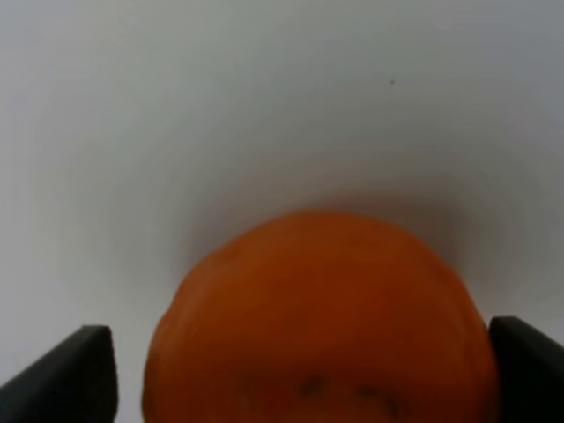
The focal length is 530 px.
* **the spot at pixel [81, 226] depth from viewpoint:** 5.5 inches
* **the spot at pixel [58, 77] or the spot at pixel [42, 351] in front:** The spot at pixel [58, 77]
* **estimated 3D distance, the spot at pixel [207, 88] to the spot at pixel [58, 77]:** 1.4 inches
* **farthest of the spot at pixel [420, 379] and the spot at pixel [49, 270]:** The spot at pixel [49, 270]
* **the spot at pixel [207, 88] depth value:** 4.9 inches
